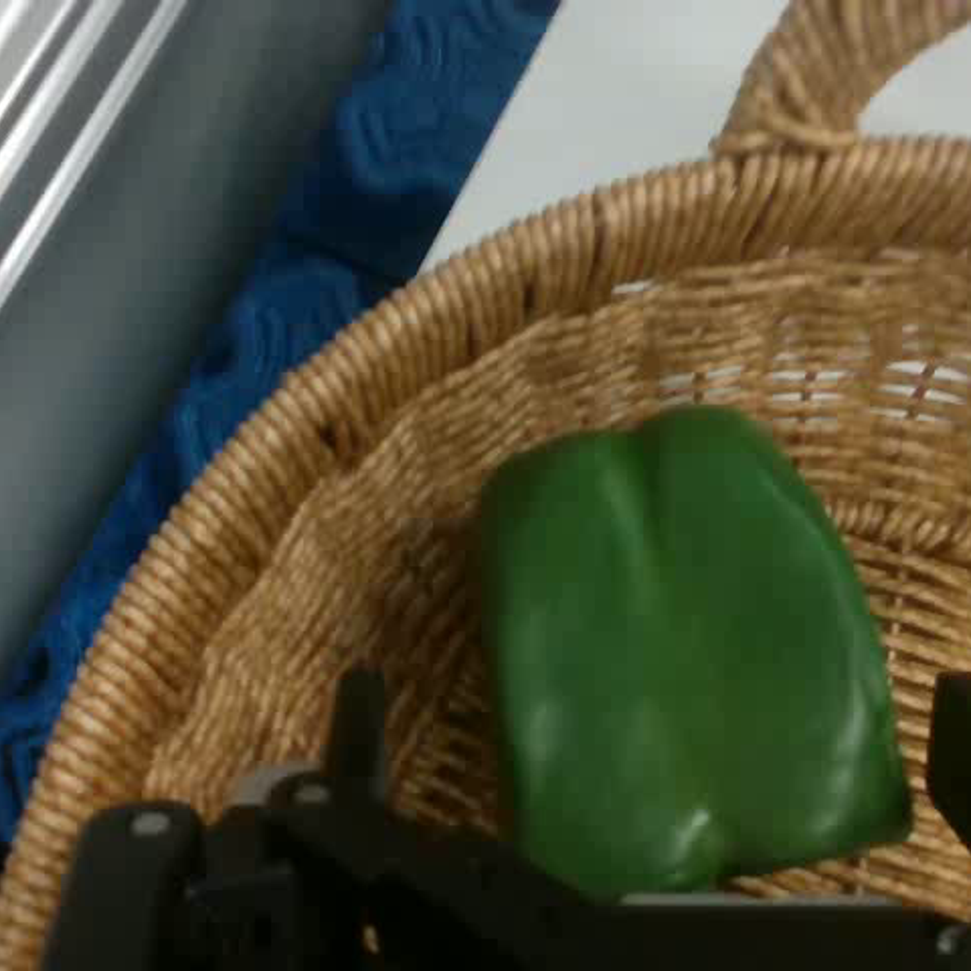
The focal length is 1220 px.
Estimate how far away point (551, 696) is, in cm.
18.3
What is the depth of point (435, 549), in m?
0.236
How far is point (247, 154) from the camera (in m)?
0.639
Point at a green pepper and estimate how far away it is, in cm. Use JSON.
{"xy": [694, 686], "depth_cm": 18.2}
